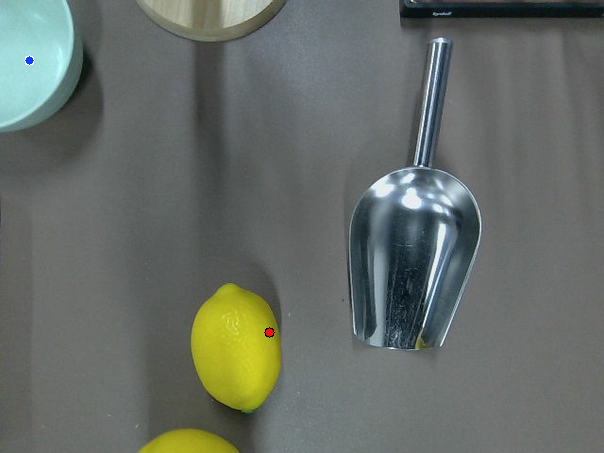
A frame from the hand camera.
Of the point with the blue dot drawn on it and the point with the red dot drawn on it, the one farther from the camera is the point with the blue dot drawn on it.
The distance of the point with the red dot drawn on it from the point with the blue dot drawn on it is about 301 millimetres.
